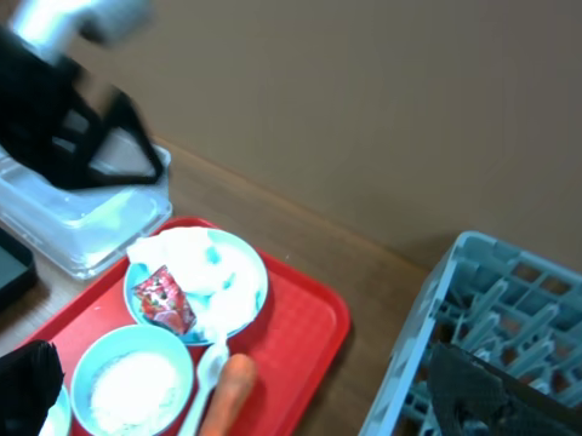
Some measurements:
what sideways move puts the gripper in line with the red tray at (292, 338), in cm?
right 6.0 centimetres
what sideways move puts the gripper in line with the carrot, in cm?
left 0.4 centimetres
In gripper-forward terms, how far away is the carrot from the tips, in cm?
23.5 centimetres
Along the viewing direction, how far away is the red tray, in cm?
48.2 centimetres
How far vertically does the carrot sit from the gripper's forward line, in the gripper's own frame, in cm?
down 24.6 centimetres
